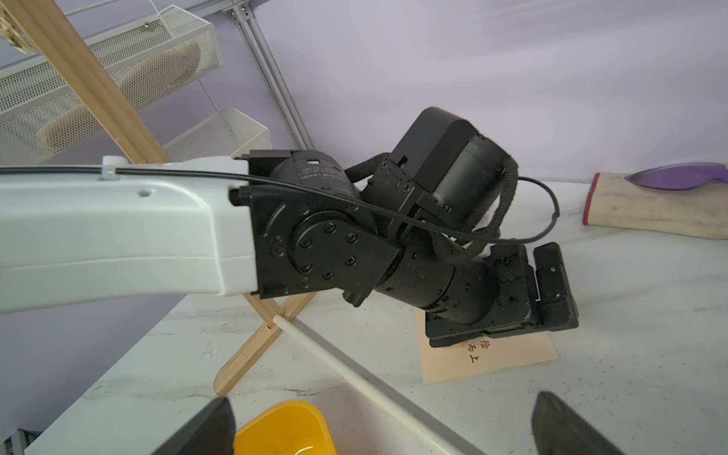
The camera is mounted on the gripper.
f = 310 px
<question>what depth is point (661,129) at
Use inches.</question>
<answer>Approximately 15.5 inches.</answer>
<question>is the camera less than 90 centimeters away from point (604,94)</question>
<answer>Yep</answer>
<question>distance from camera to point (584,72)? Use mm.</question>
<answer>Approximately 405 millimeters.</answer>
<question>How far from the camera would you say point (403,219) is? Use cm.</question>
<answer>Approximately 18.0 centimeters.</answer>
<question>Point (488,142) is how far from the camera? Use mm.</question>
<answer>185 millimeters from the camera.</answer>
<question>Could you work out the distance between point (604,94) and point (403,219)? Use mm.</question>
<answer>My estimate is 412 millimeters.</answer>
